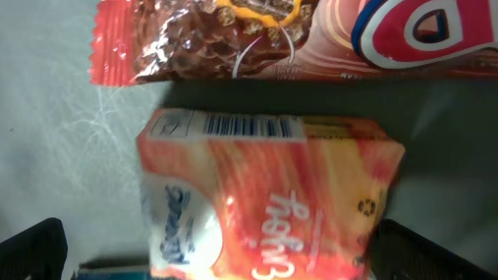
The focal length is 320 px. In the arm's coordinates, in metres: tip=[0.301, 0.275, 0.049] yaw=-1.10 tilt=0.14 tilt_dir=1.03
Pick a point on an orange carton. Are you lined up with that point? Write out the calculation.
Orange carton: pixel (271, 207)
Going straight down, the gripper lands at: (211, 237)
Offset right in the picture ~ 0.017 m
Offset up in the picture ~ 0.012 m
Picture right, in the arm's axes = (cos(yaw), sin(yaw)) = (cos(-1.10), sin(-1.10)) = (0.454, -0.891)
Picture up, in the arm's axes = (-sin(yaw), cos(yaw)) = (0.891, 0.454)
Move = offset right * picture right + offset up * picture up = 0.017 * (0.454, -0.891) + 0.012 * (0.891, 0.454) = (0.018, -0.010) m
Goal = tip + move = (0.301, 0.275) + (0.018, -0.010) = (0.319, 0.265) m
Distance to move = sqrt(0.018**2 + (-0.010)**2) = 0.021 m
Lined up (within 0.02 m)? 0.021 >= 0.02, so no
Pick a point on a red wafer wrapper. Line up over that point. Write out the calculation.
Red wafer wrapper: pixel (310, 6)
Going straight down, the gripper lands at: (211, 237)
Offset right in the picture ~ 0.025 m
Offset up in the picture ~ 0.065 m
Picture right, in the arm's axes = (cos(yaw), sin(yaw)) = (cos(-1.10), sin(-1.10)) = (0.454, -0.891)
Picture up, in the arm's axes = (-sin(yaw), cos(yaw)) = (0.891, 0.454)
Move = offset right * picture right + offset up * picture up = 0.025 * (0.454, -0.891) + 0.065 * (0.891, 0.454) = (0.069, 0.007) m
Goal = tip + move = (0.301, 0.275) + (0.069, 0.007) = (0.370, 0.282) m
Distance to move = sqrt(0.069**2 + 0.007**2) = 0.069 m
Lined up before moving (within 0.02 m)? 0.069 >= 0.02, so no
